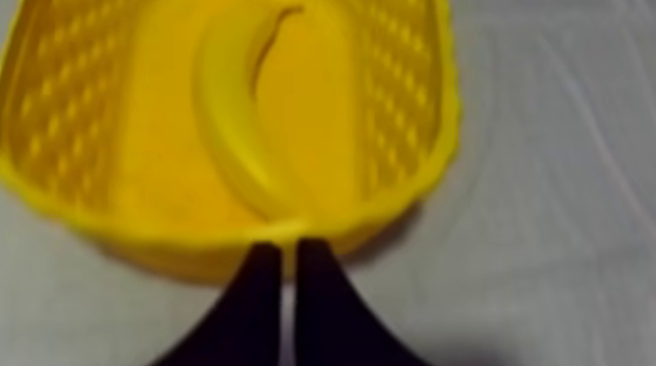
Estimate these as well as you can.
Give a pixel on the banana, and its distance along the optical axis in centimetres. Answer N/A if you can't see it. (242,112), 33 cm
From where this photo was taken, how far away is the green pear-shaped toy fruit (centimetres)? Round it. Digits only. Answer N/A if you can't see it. N/A
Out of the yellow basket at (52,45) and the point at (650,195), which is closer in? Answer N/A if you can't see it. yellow basket at (52,45)
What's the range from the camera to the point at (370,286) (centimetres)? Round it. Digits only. 31
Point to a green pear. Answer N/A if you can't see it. N/A
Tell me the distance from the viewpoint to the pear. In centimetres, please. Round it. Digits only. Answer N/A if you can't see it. N/A
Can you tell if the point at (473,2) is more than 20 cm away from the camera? yes
